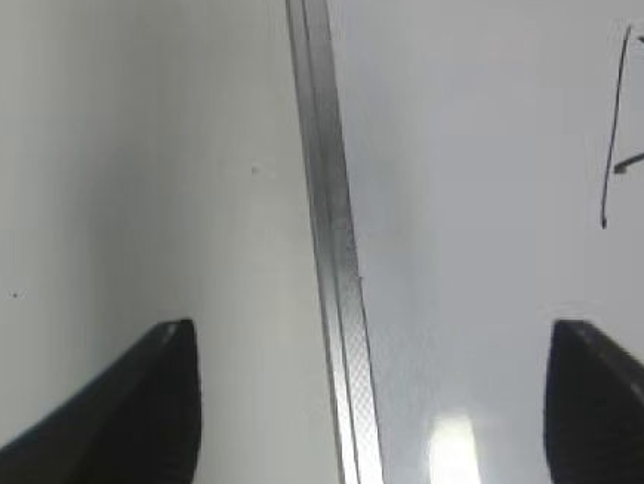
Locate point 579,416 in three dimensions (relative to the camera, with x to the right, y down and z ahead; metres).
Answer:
(0.036, 0.024, 0.104)

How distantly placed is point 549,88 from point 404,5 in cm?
8.3

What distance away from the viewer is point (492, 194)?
354mm

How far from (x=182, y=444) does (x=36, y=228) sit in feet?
0.893

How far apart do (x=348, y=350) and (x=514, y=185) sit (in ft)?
0.373

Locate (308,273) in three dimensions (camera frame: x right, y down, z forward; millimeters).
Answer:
(-6, 15, 357)

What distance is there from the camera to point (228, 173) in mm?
359

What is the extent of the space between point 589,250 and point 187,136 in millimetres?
205

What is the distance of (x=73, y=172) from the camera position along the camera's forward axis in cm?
35.8

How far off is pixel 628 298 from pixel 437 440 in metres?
0.115

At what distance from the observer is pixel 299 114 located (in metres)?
0.357

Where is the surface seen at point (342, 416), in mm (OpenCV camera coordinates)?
(10, 82, 353)

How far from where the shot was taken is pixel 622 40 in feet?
1.167

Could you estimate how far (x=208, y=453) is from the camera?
13.94 inches

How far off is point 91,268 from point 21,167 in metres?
0.060

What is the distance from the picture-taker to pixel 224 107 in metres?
0.360

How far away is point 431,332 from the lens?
0.353 m

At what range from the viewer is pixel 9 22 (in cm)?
36.0
